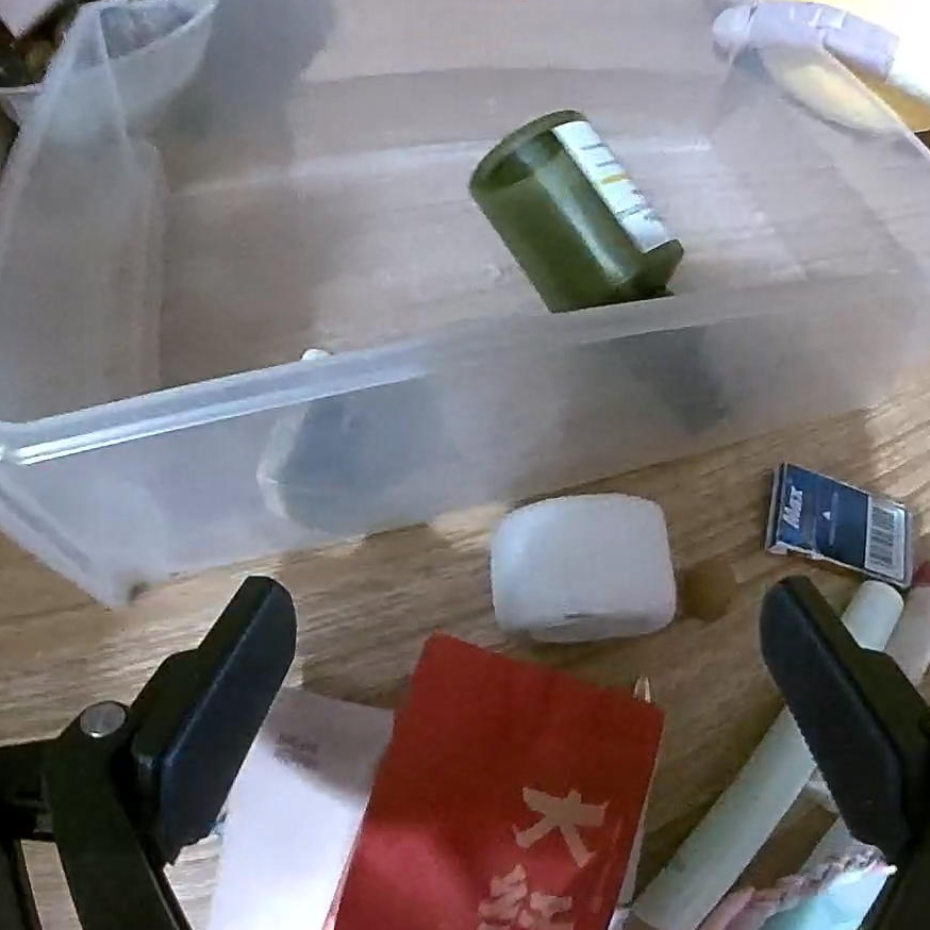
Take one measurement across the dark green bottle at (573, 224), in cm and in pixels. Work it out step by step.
True size ≈ 3.8 cm
Edge pixels: (519, 265), (631, 181)
Apparent size = sqrt((631 - 519)^2 + (265 - 181)^2) = 140 px
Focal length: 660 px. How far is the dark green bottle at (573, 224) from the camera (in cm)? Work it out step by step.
Distance = focal length * true size / apparent size = 660 * 3.8 / 140 = 17.9 cm
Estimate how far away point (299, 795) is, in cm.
10.1
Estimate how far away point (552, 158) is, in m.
0.163
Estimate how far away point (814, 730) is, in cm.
8.2
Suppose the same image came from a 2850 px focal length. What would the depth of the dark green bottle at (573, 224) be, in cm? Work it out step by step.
Distance = focal length * true size / apparent size = 2850 * 3.8 / 140 = 77.4 cm
